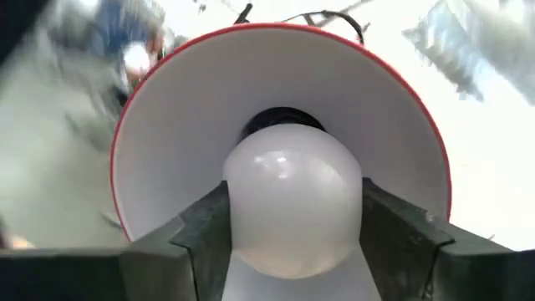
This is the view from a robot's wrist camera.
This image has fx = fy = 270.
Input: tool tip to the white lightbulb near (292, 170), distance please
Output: 23 mm
